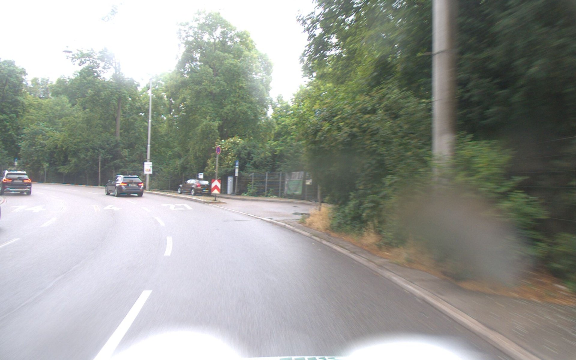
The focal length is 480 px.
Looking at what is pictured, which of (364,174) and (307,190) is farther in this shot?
(307,190)

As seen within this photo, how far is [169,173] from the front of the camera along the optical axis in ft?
181

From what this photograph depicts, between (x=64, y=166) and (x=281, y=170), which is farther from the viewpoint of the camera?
(x=64, y=166)

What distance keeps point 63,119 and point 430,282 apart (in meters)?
80.9

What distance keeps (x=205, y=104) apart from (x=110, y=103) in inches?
704

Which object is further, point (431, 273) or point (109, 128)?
point (109, 128)

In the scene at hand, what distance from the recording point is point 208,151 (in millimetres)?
57440

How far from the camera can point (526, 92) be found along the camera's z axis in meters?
7.36

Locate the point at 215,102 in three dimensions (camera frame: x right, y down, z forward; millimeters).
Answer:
(-7962, -7304, 49689)

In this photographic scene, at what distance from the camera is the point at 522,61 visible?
23.4ft

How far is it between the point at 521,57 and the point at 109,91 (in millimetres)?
58736

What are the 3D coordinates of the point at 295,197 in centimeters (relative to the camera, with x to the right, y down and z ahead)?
(16, 141, 3506)

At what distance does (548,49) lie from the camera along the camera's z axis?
23.1 ft

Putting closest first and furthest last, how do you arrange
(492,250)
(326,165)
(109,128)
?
(492,250) → (326,165) → (109,128)

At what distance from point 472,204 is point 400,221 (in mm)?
2988

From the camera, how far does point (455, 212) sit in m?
7.35

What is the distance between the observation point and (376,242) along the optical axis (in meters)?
9.68

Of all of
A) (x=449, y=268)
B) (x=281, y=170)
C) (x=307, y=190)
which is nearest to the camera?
(x=449, y=268)

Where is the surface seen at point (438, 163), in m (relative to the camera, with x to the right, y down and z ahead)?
(2.14, -0.19, 7.12)

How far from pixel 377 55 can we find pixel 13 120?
83.2 metres

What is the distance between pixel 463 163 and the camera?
7.52 meters

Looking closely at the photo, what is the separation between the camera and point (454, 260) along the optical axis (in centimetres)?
697

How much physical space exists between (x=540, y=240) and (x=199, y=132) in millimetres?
42520
